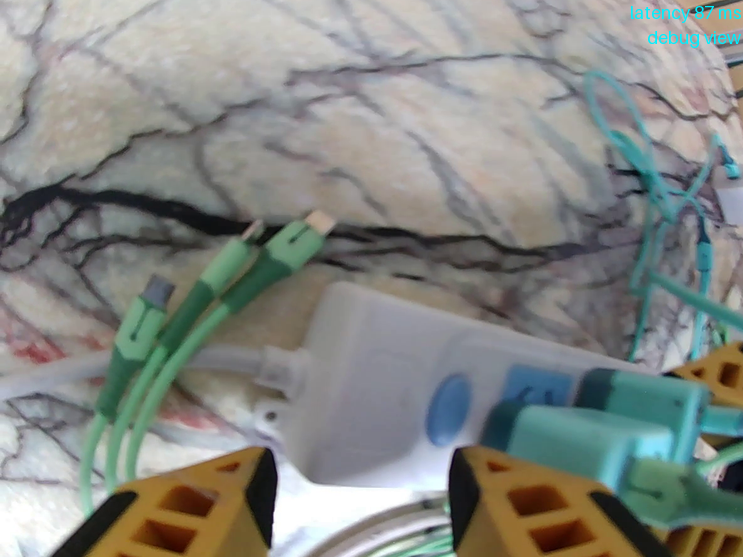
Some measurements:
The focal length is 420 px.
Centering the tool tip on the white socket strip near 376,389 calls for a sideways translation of 0.3 inches to the right.
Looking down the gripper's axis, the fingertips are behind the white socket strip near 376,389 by 0.4 inches.
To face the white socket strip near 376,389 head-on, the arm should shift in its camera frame up.
